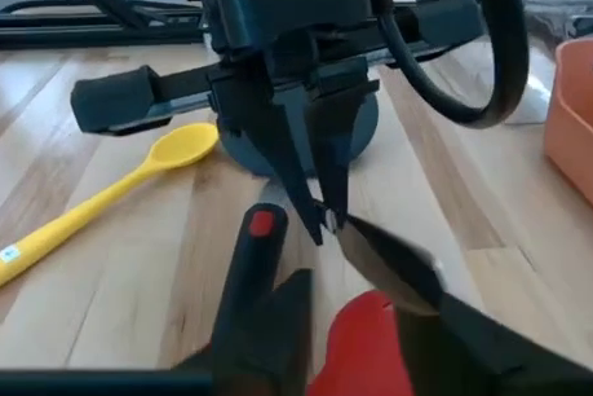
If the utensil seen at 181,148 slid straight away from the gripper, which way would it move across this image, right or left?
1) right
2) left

2) left

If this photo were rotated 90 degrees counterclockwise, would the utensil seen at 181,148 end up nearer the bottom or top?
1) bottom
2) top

1) bottom

